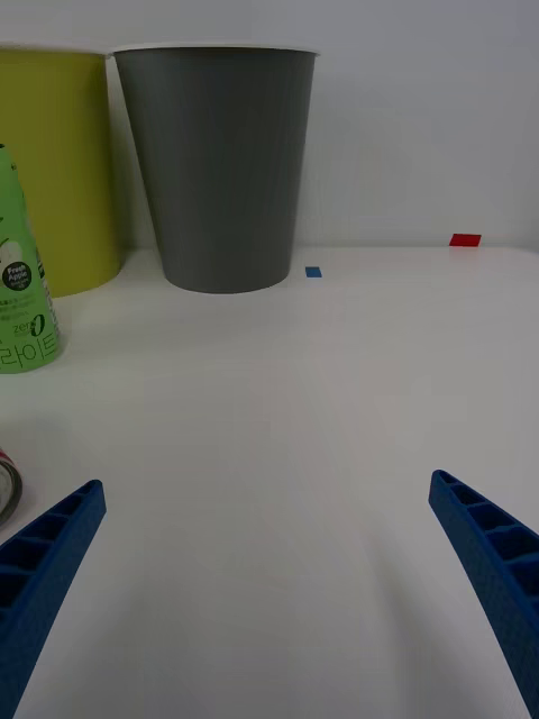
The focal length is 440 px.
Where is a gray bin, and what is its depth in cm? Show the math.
Location: (219, 155)
Edges: (212, 292), (215, 47)
Apparent size = sqrt((215 - 212)^2 + (292 - 47)^2) = 245 px
Actual size: about 22.6 cm
Depth = focal length * actual size / apparent size = 440 * 22.6 / 245 = 40.6 cm
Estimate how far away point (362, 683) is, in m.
0.168
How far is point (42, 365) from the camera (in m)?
0.362
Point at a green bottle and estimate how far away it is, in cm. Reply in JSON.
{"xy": [28, 328], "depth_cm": 34.0}
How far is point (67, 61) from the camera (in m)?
0.386
